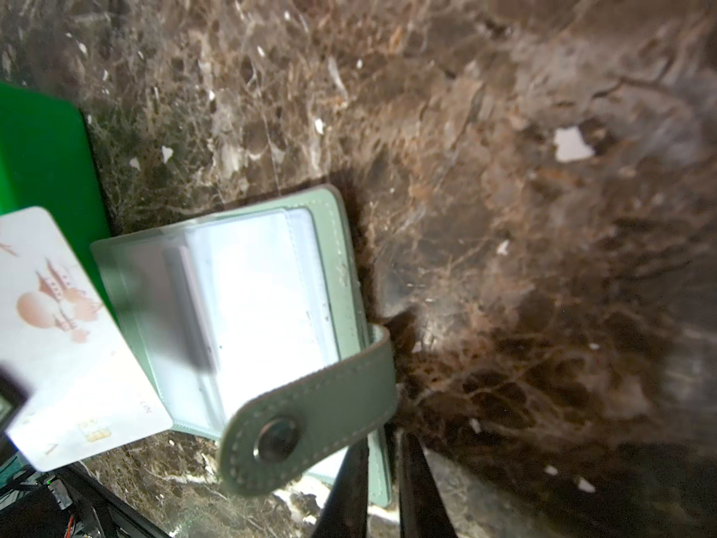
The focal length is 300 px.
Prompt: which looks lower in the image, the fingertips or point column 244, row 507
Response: point column 244, row 507

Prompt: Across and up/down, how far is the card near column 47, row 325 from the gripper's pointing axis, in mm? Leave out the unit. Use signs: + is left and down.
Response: 115, -27

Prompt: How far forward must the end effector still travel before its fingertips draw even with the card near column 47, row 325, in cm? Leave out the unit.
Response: 2.6

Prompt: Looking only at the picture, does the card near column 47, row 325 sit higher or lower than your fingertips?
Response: higher

